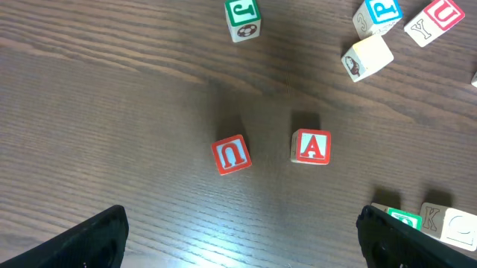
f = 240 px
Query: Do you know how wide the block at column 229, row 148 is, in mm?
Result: About 29 millimeters, judging by the image.
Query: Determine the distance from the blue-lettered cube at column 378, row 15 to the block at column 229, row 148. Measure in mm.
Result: About 193 millimeters apart.
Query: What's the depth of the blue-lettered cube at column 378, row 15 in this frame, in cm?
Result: Estimated at 23.2 centimeters.
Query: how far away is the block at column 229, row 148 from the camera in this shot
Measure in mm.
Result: That's 217 millimeters.
